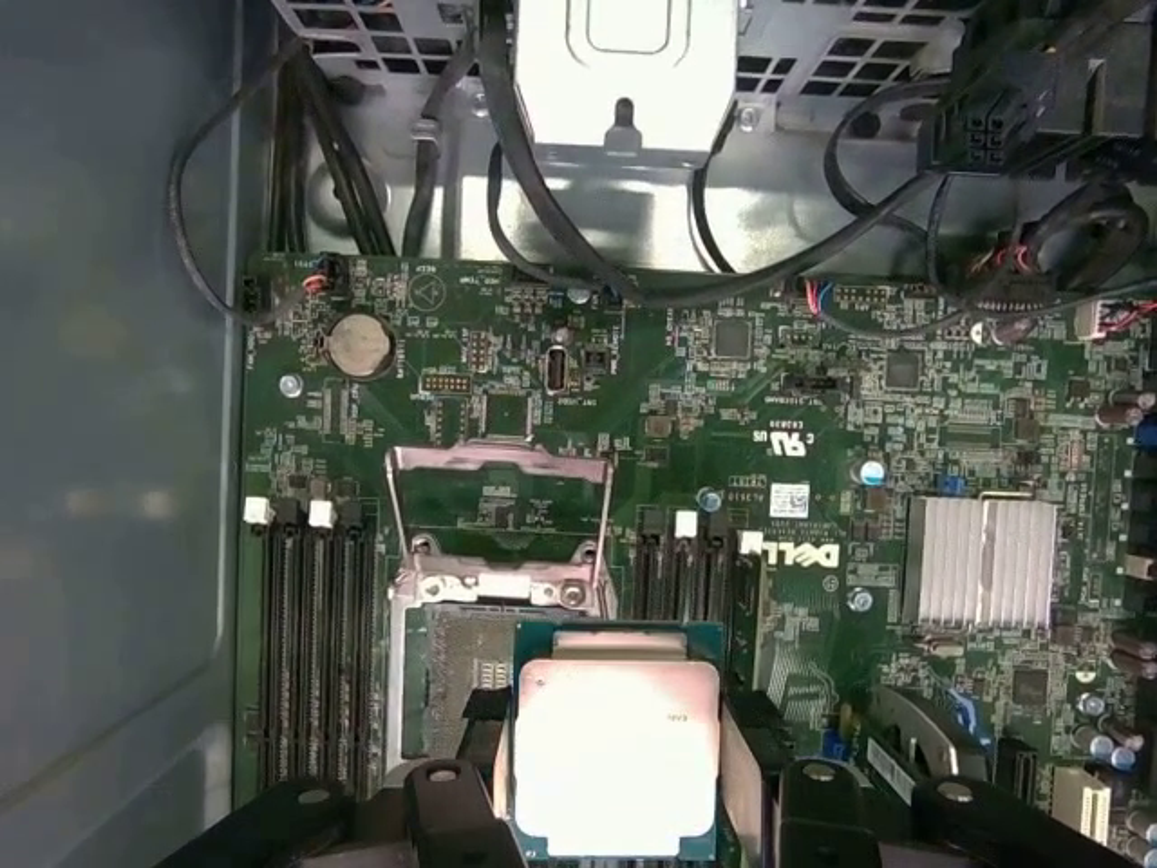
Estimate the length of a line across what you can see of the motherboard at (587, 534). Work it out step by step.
True span ≈ 29.8 cm
Opposite edges: (247, 528), (1128, 545)
Span in pixels = √((1128 − 247)² + (545 − 528)²) = 881 px
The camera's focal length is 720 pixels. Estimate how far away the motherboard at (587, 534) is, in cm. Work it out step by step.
Distance = focal length × true span ÷ span in pixels = 720 × 29.8 ÷ 881 = 24.4 cm
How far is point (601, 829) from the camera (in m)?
0.148
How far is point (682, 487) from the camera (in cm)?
24.5
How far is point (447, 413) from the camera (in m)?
0.243
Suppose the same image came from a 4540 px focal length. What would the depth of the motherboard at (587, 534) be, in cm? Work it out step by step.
Distance = focal length × true span ÷ span in pixels = 4540 × 29.8 ÷ 881 = 153.6 cm
